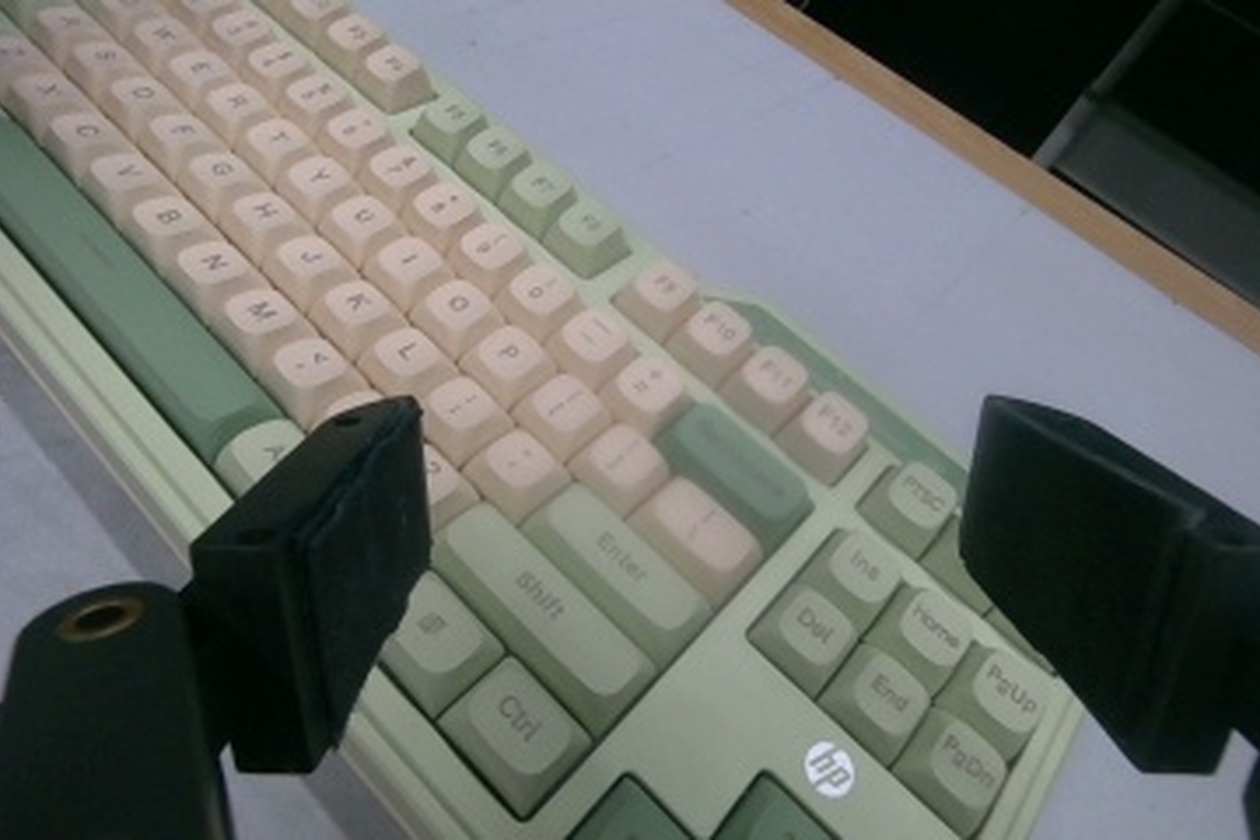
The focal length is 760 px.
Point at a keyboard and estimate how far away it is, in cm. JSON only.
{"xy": [257, 236], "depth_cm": 18.6}
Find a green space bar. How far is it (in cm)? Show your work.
Position in the image: (187, 372)
Edge pixels: (71, 307), (131, 253)
Size in pixels = sqrt((131 - 71)^2 + (307 - 253)^2) = 81 px
Physical size ≈ 1.7 cm
Distance = focal length * physical size / size in pixels = 760 * 1.7 / 81 = 16.0 cm
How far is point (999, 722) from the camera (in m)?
0.15
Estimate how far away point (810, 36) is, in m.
0.45
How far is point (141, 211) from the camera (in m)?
0.18
